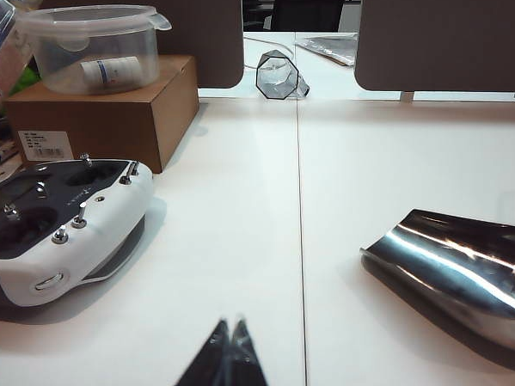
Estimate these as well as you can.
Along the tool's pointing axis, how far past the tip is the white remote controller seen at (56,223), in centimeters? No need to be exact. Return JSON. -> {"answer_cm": 8}
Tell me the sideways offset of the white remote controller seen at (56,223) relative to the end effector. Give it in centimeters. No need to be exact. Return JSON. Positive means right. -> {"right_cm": -14}
